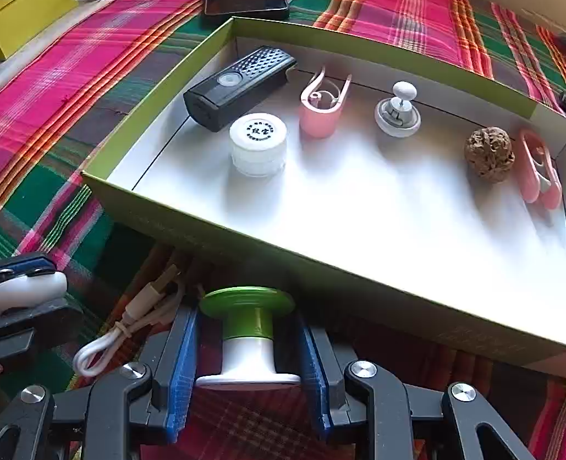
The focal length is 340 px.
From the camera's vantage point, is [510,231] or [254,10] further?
[254,10]

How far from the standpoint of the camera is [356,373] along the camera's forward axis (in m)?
0.080

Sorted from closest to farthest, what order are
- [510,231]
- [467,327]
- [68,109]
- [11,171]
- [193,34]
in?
[467,327], [510,231], [11,171], [68,109], [193,34]

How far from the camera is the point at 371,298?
0.107m

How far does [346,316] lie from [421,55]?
150 mm

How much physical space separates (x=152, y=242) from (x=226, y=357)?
6.9 centimetres

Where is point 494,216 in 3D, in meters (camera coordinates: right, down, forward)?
(0.112, -0.006, 0.153)

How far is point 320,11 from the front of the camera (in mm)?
263

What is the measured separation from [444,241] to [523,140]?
0.292ft

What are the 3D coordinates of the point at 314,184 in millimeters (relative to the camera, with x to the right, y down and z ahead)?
(15, -22, 161)

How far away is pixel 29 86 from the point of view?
0.222 metres

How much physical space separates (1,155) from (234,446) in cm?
24.2

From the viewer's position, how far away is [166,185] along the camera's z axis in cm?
15.9

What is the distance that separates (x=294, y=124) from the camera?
181 mm

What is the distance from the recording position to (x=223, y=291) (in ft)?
0.351

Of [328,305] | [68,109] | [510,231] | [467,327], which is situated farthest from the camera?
[68,109]

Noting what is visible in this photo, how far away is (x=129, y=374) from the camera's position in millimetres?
74

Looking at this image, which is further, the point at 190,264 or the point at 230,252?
the point at 190,264

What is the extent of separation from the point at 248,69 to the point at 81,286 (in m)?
0.143

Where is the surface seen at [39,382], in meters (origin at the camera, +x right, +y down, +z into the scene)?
(-0.105, 0.069, 0.109)

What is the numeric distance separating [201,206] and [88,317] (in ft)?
0.240

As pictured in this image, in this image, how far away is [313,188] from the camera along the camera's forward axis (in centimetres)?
15.9

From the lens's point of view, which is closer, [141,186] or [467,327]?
[467,327]
